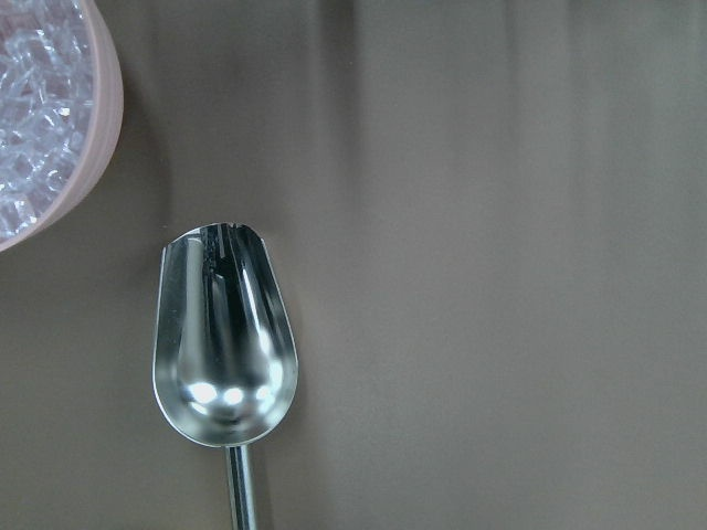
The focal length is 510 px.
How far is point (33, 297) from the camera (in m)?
0.373
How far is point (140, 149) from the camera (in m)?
0.356
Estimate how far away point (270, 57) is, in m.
0.346
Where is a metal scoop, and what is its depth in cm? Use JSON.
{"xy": [224, 369], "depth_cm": 34.2}
